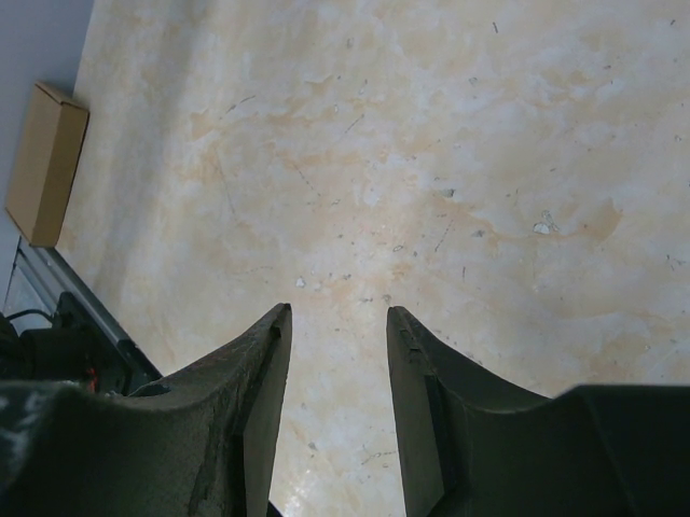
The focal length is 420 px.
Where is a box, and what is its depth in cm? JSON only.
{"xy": [56, 121], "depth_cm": 54.0}
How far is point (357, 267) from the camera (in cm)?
28.6
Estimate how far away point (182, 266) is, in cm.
40.8
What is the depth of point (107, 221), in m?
0.510
